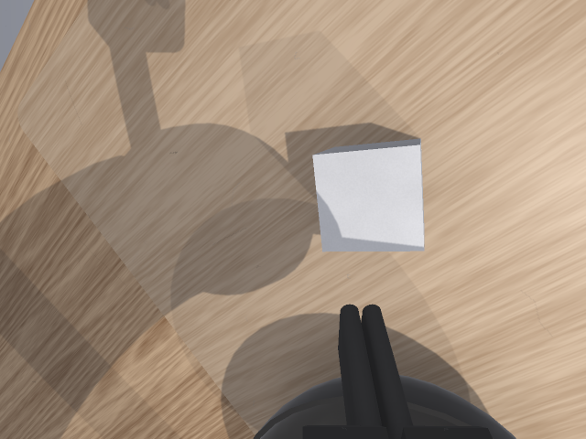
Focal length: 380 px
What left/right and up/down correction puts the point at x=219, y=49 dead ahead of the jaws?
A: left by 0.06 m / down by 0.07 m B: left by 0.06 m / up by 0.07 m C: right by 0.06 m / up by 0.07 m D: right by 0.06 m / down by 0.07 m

B

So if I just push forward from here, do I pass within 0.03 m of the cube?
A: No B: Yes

B

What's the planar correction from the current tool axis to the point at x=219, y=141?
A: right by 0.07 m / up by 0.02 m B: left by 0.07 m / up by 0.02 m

B

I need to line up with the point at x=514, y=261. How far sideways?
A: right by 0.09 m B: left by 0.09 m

A

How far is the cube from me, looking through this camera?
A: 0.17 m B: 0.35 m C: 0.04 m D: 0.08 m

A

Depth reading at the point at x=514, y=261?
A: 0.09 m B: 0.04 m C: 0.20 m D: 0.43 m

C

